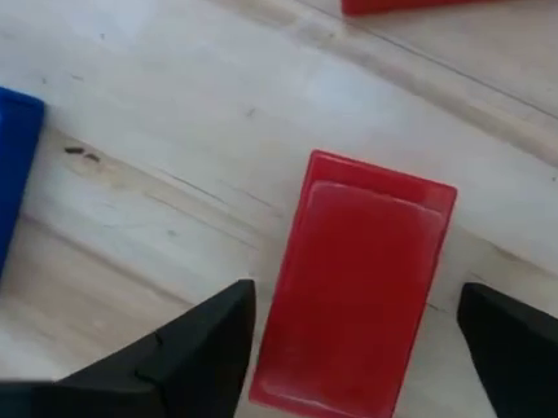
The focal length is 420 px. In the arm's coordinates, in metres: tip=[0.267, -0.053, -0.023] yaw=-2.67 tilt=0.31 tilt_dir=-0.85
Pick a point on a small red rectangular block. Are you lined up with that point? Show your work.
Small red rectangular block: pixel (352, 293)
Going straight down, the gripper lands at: (362, 300)
Gap right in the image ≈ -0.002 m
Gap up in the image ≈ 0.007 m
Image right, in the arm's axes = (cos(yaw), sin(yaw)) = (cos(-2.67), sin(-2.67)) = (-0.891, -0.454)
Image up, in the arm's axes = (-sin(yaw), cos(yaw)) = (0.454, -0.891)
Move = gap right · image right + gap up · image up = -0.002 · (-0.891, -0.454) + 0.007 · (0.454, -0.891) = (0.005, -0.005) m
Target = tip + move = (0.267, -0.053) + (0.005, -0.005) = (0.272, -0.058) m
Length of the move = √(0.005² + (-0.005)²) = 0.007 m
Lined up (within 0.02 m)? 0.007 < 0.02, so yes
